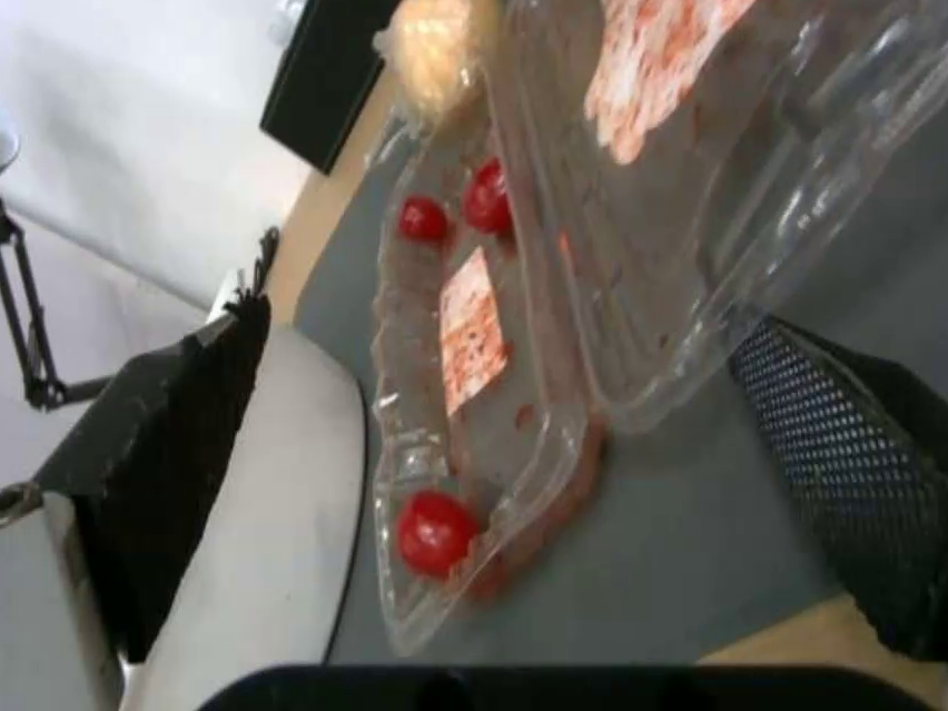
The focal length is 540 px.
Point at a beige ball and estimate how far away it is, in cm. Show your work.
Position in the image: (445, 25)
Endpoints: (394, 68), (501, 14)
Span in the image = √((501 - 394)² + (68 - 14)²) = 120 px
Real span ≈ 7.1 cm
Distance from the camera = focal length · real span / span in the image = 540 · 7.1 / 120 = 31.9 cm
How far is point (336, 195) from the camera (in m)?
0.62
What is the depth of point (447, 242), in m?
0.28
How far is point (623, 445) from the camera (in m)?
0.16
